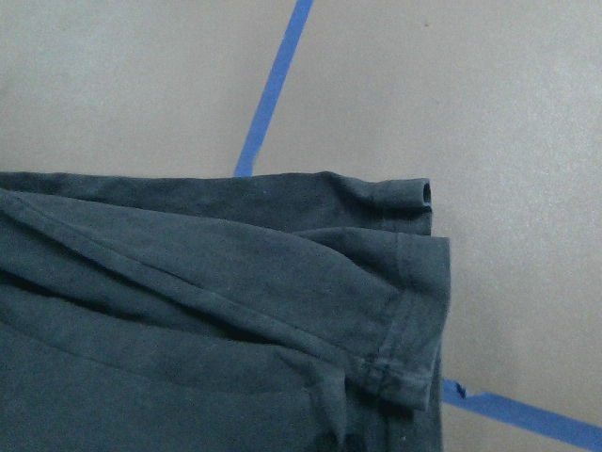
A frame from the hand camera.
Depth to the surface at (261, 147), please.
about 0.238 m
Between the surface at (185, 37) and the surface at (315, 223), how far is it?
about 0.152 m
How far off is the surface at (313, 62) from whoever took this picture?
about 0.250 m
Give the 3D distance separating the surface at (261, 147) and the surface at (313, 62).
about 0.059 m
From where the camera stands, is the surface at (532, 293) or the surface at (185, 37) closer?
the surface at (532, 293)
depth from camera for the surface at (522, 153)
about 0.216 m
